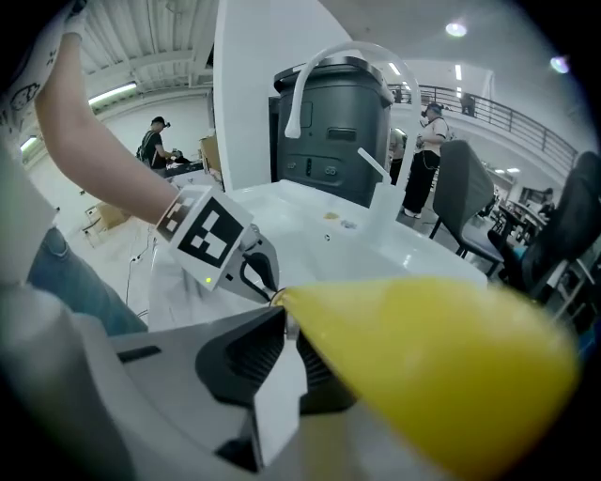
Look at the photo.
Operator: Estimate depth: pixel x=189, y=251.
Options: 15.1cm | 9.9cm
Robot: 9.9cm
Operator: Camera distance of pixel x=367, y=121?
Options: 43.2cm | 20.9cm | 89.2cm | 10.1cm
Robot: 43.2cm
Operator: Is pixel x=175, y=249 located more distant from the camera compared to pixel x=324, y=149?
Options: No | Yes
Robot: No
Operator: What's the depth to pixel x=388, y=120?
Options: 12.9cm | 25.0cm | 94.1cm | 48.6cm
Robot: 48.6cm
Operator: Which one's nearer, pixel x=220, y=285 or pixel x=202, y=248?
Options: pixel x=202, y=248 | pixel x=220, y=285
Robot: pixel x=202, y=248
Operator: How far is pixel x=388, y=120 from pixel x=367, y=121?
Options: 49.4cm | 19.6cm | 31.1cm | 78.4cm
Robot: 19.6cm
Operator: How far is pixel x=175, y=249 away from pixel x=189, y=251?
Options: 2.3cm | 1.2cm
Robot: 1.2cm
